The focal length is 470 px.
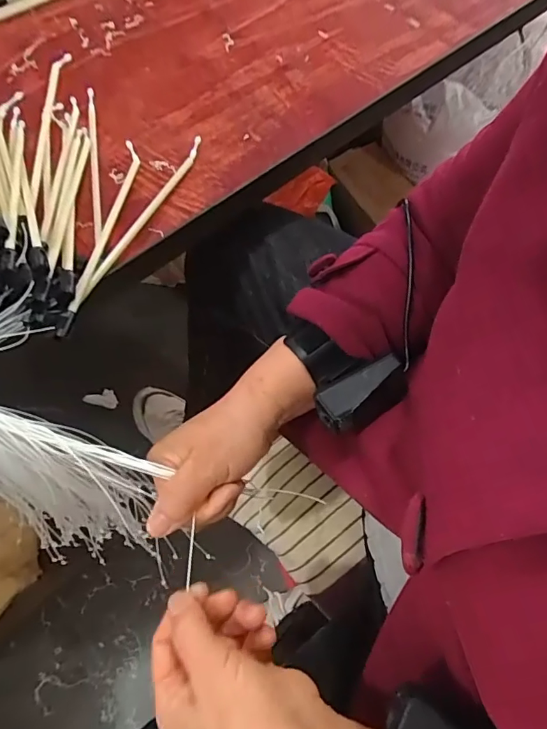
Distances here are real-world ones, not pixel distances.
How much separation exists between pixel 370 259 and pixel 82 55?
39.1 centimetres

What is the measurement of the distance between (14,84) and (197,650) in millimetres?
548

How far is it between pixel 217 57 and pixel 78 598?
87.3cm

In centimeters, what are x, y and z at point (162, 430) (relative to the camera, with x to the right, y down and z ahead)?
(-18.2, 11.6, 78.6)

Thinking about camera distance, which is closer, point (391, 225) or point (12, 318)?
point (12, 318)

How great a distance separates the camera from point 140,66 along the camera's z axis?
1.655 ft

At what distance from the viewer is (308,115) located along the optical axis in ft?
1.555

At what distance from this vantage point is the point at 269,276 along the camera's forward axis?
0.459 m

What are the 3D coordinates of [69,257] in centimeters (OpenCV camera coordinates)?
(-15.7, -8.1, 38.3)

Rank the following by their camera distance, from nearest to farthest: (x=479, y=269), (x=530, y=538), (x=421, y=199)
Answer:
(x=530, y=538), (x=479, y=269), (x=421, y=199)

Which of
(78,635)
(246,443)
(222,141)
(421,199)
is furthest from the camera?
(78,635)

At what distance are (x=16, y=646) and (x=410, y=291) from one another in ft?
2.983

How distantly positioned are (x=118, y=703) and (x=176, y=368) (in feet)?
2.322

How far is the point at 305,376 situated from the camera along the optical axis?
0.343m

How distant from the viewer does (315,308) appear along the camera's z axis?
345 millimetres

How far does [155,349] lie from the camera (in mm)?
1136

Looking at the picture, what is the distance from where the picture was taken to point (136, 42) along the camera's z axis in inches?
20.82

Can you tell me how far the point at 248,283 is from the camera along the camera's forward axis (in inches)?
18.60

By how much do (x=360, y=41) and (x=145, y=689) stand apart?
3.263ft

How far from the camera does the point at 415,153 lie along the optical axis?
3.426 feet

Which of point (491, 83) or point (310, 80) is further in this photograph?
point (491, 83)

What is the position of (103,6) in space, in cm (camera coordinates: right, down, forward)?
(-18.3, -38.6, 55.8)

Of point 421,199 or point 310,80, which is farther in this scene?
point 310,80
